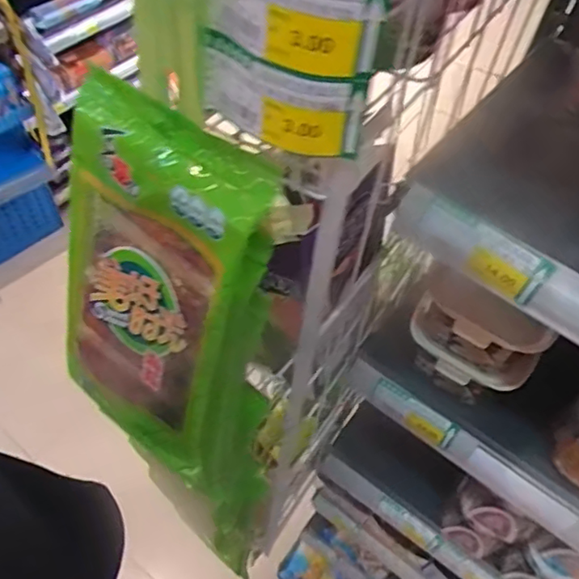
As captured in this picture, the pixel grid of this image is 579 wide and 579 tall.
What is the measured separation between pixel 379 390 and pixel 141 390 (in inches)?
10.86

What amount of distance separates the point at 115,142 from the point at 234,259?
0.316ft

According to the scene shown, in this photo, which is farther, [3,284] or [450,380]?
[3,284]

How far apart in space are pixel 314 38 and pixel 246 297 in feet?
0.51

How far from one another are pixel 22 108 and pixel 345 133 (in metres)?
1.47

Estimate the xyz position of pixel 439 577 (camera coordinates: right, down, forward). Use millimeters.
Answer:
(219, 421, 846)

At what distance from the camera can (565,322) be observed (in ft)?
1.23

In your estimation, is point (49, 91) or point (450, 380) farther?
point (49, 91)

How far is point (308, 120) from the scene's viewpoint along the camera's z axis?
0.26 metres

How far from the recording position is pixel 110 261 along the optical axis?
366 mm

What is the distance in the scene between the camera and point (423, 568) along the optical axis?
2.828 feet

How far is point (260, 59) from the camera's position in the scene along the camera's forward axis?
0.806 feet

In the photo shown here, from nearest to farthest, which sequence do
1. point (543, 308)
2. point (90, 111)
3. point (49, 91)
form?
point (90, 111) < point (543, 308) < point (49, 91)

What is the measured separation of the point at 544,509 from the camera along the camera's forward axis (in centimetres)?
53.5

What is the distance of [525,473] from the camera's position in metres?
0.54

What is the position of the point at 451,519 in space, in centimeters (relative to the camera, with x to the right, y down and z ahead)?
(20.2, 28.7, 72.2)

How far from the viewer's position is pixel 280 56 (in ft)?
0.78

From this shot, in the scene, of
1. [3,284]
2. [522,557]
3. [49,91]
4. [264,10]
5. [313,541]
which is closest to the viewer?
[264,10]

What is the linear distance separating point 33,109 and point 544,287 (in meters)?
1.53

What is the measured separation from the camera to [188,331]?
34.3cm

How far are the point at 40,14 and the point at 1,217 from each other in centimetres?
59.1

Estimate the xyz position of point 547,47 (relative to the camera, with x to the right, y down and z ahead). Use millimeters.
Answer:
(228, -214, 512)

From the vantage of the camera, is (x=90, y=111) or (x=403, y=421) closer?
(x=90, y=111)
